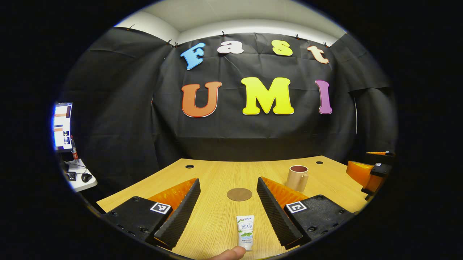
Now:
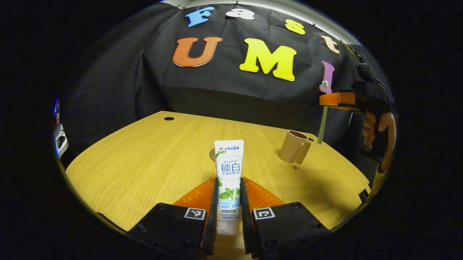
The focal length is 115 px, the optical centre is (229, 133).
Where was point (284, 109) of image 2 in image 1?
[290, 142]
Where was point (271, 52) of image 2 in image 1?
[267, 88]
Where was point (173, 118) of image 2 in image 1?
[193, 166]
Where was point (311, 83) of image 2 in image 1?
[310, 109]
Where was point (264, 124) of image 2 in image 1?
[275, 159]
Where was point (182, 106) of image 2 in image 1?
[199, 153]
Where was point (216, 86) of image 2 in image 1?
[225, 133]
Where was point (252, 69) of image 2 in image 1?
[254, 112]
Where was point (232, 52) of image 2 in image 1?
[233, 97]
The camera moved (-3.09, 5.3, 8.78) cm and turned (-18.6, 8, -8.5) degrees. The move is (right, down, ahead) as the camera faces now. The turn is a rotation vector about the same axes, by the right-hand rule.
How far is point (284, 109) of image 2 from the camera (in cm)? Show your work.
Same point in image 1: (290, 142)
Lens distortion: too large to triangulate
Depth ≈ 62.3 cm
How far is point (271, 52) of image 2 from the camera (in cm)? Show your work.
Same point in image 1: (267, 88)
Lens distortion: too large to triangulate
Depth ≈ 48.7 cm
